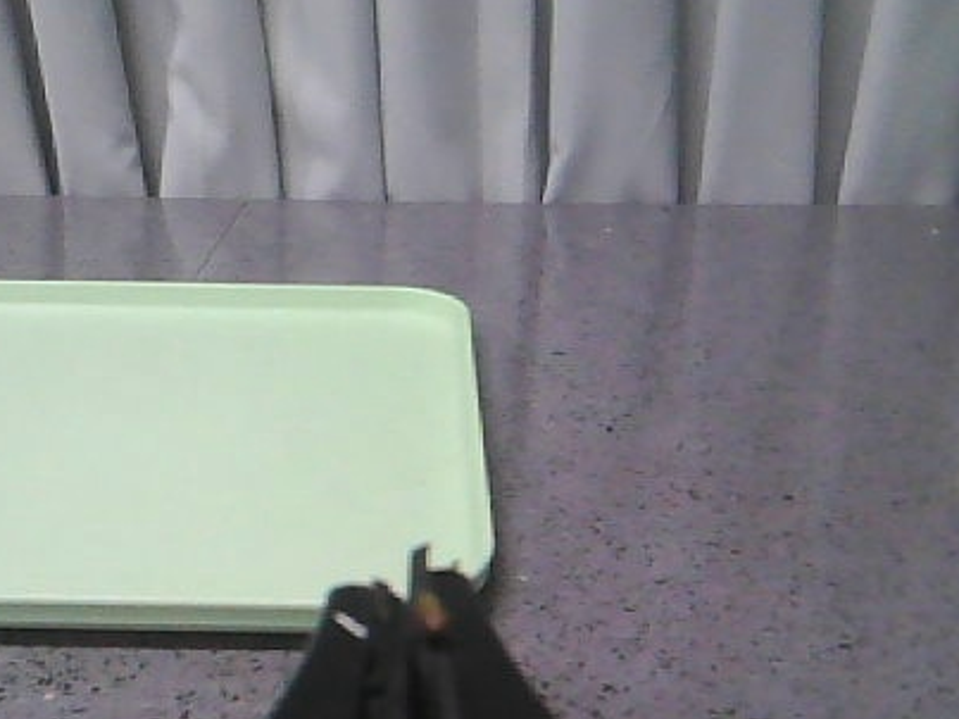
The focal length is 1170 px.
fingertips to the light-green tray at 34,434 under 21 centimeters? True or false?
False.

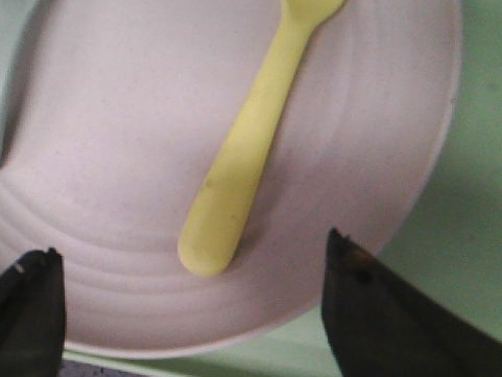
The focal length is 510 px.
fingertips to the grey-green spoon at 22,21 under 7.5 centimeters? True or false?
False.

